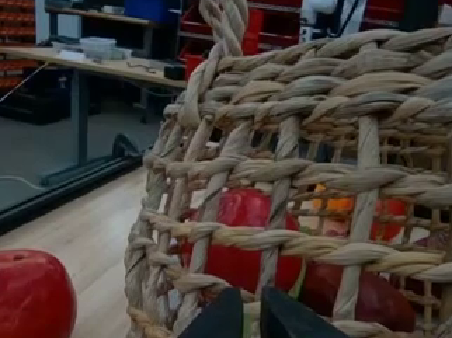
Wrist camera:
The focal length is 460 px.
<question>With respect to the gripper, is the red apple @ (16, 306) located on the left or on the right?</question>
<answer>left</answer>
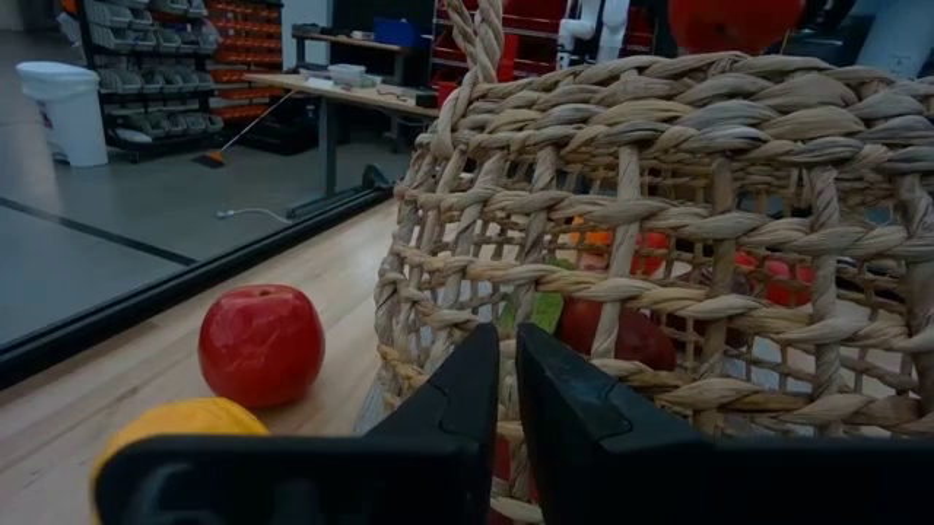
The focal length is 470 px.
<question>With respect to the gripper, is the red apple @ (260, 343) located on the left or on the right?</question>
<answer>left</answer>
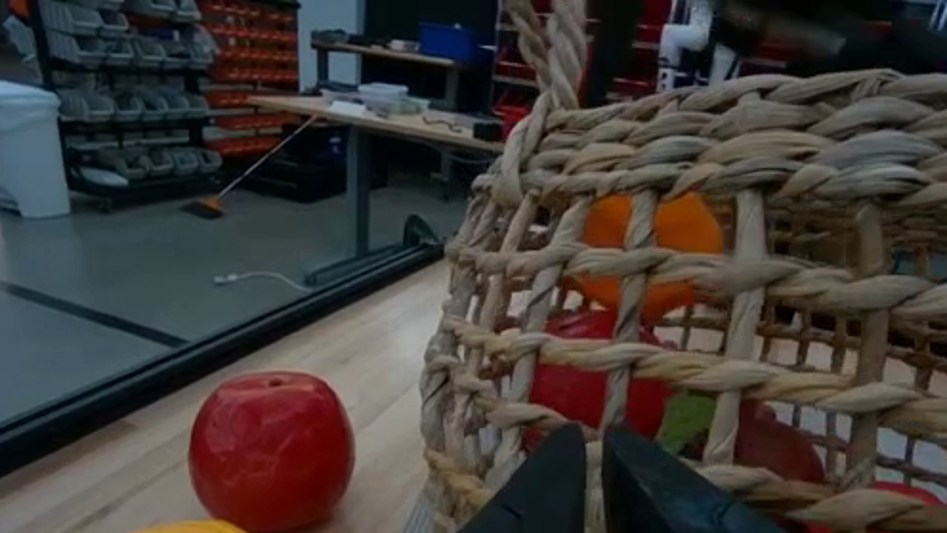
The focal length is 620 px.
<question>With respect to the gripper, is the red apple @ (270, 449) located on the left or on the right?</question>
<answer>left</answer>
